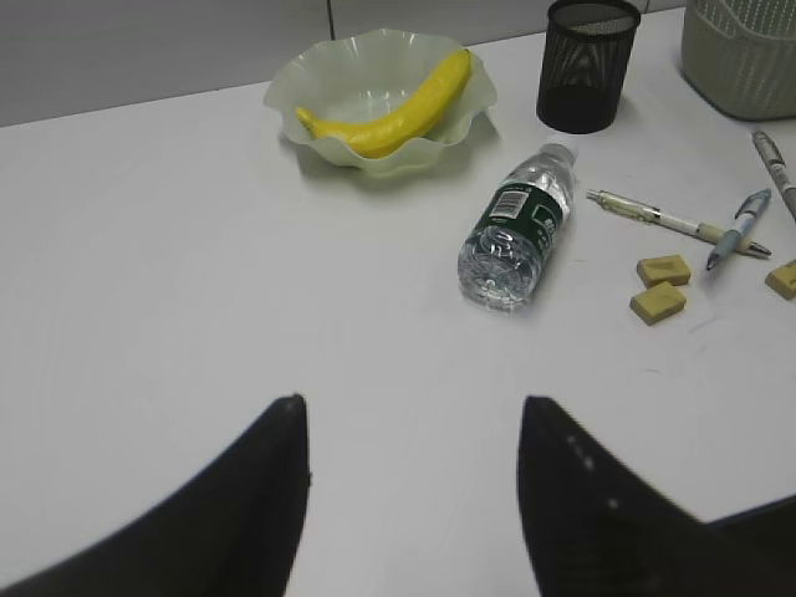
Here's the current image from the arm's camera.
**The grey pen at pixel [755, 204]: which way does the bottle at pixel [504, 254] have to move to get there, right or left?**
right

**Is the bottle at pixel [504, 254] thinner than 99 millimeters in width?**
yes

